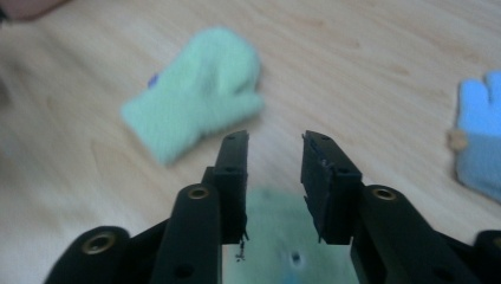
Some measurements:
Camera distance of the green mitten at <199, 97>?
185 millimeters
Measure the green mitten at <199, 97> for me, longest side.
106 millimeters
